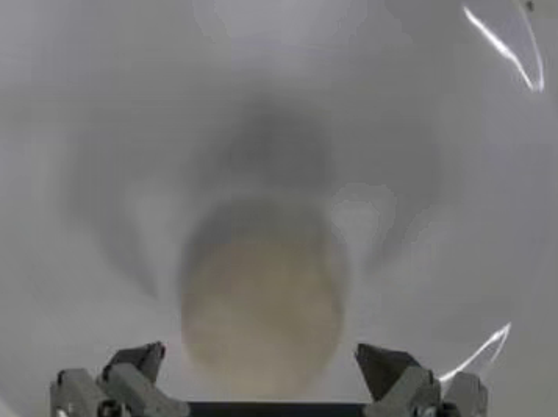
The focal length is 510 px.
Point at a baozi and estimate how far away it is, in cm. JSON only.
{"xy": [263, 302], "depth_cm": 26.1}
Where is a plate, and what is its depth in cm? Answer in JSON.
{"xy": [46, 196], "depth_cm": 24.0}
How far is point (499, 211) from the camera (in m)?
0.27
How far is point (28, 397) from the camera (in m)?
0.23
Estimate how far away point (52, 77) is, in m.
0.23
